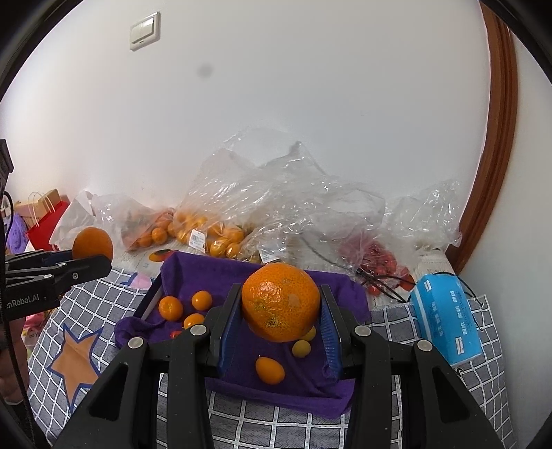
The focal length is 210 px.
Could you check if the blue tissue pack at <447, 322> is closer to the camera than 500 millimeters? yes
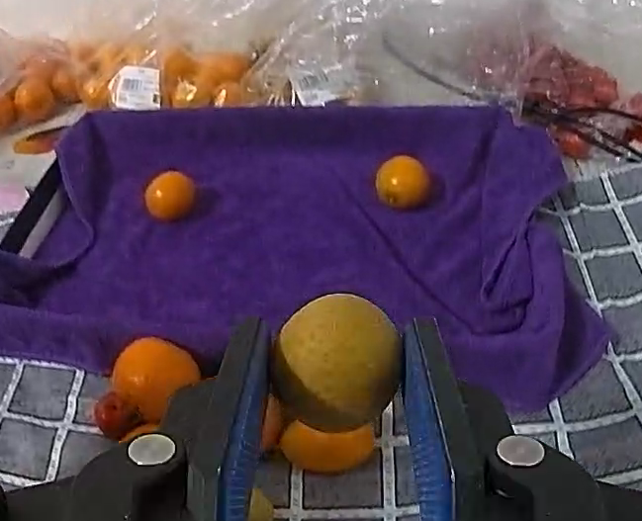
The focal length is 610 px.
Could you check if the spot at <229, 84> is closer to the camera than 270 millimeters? no
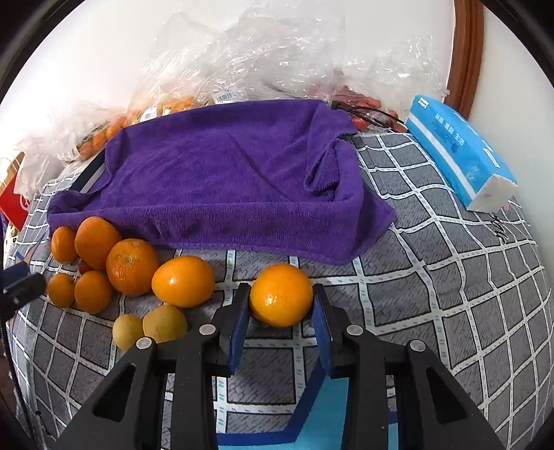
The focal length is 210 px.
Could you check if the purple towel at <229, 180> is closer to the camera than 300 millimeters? yes
